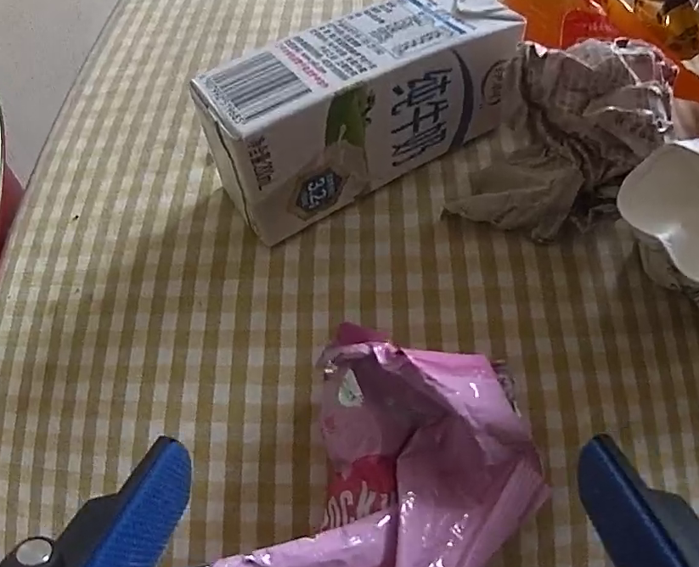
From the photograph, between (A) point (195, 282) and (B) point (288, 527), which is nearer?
(B) point (288, 527)

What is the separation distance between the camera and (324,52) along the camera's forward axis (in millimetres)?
150

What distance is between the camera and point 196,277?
0.573ft

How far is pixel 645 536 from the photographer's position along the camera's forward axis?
6.9 cm

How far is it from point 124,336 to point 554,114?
0.518 feet

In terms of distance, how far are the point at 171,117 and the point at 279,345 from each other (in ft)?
0.39

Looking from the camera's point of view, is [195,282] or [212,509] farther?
[195,282]

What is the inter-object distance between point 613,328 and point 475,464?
82 mm

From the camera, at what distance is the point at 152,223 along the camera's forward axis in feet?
0.61

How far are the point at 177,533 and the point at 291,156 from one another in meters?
0.12

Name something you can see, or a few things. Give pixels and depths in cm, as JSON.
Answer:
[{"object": "pink Pocky wrapper", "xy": [379, 546], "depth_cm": 10.6}]

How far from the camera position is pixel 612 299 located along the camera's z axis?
0.17 metres

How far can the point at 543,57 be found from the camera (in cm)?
14.6

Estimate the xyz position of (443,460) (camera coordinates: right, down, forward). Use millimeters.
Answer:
(22, 42, 117)

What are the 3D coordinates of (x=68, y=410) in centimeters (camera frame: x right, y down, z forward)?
(-9.5, 4.2, 15.4)

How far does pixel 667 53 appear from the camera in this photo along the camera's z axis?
0.19 m

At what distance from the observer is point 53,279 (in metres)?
0.18

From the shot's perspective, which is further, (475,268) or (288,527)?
(475,268)
